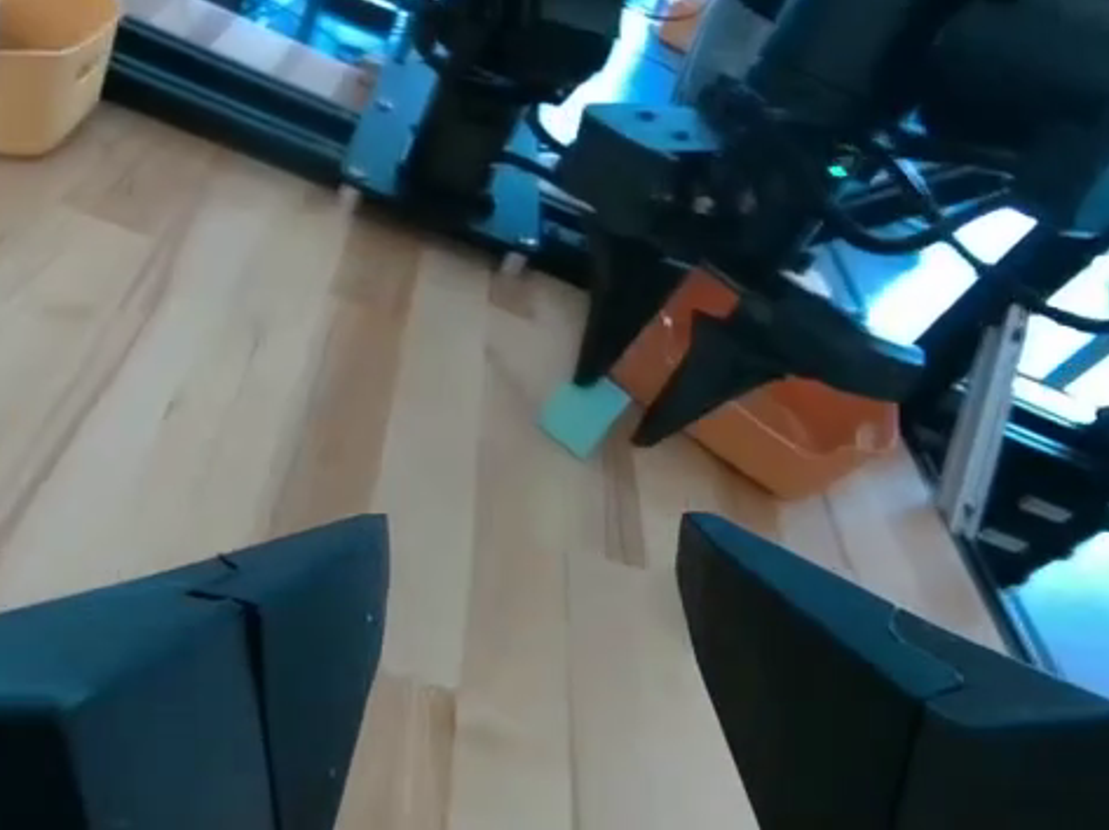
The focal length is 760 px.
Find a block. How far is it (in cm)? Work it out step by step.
Location: (584, 409)
Edges: (558, 442), (608, 377)
Span in the image = sqrt((608 - 558)**2 + (442 - 377)**2) = 82 px
Real span ~ 4.1 cm
Depth = focal length * real span / span in the image = 760 * 4.1 / 82 = 38.0 cm
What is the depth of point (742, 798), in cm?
28.3
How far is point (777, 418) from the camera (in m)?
0.464
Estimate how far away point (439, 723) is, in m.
0.256
